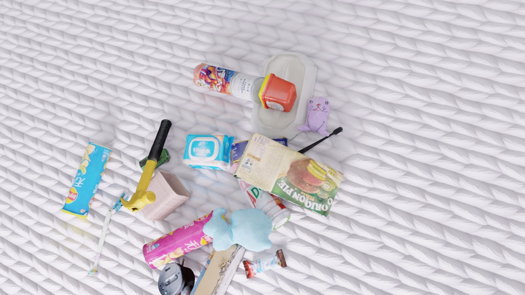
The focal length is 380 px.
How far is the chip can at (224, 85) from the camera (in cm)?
103.0
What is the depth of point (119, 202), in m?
1.067
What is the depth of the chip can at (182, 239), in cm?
95.4
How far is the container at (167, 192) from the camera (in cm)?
100.6
